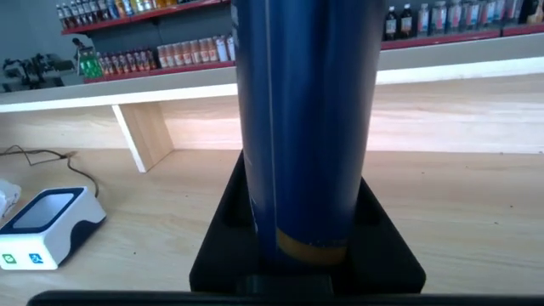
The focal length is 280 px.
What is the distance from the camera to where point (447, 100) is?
1.407ft

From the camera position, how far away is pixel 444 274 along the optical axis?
11.48 inches

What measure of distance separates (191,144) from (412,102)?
1.559ft

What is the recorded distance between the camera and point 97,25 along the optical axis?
82.52 inches

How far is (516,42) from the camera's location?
39.6cm

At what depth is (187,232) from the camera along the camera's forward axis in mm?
412

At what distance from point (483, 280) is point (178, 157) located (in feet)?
1.868

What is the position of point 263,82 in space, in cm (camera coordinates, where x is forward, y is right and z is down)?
(5.1, -0.2, -1.3)

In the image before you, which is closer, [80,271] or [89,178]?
[80,271]

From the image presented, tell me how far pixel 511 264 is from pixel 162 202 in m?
0.487

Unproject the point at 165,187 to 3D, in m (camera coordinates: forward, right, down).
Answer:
(0.537, -0.204, 0.065)

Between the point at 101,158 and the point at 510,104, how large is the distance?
84.1cm

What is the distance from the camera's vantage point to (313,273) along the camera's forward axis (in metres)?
0.068

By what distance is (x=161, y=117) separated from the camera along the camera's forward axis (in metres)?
0.650

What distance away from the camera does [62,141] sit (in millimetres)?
811

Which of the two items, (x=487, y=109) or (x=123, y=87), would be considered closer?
(x=487, y=109)

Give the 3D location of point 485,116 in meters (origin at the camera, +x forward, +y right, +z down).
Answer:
(0.426, 0.329, -0.057)

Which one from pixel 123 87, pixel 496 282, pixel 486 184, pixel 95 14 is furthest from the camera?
pixel 95 14

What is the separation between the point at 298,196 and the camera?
0.059 meters

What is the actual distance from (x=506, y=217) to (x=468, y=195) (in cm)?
4.9

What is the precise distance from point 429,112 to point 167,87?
446 mm

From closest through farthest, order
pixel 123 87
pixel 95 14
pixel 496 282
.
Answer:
pixel 496 282 → pixel 123 87 → pixel 95 14

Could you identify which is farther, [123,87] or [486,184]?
[123,87]
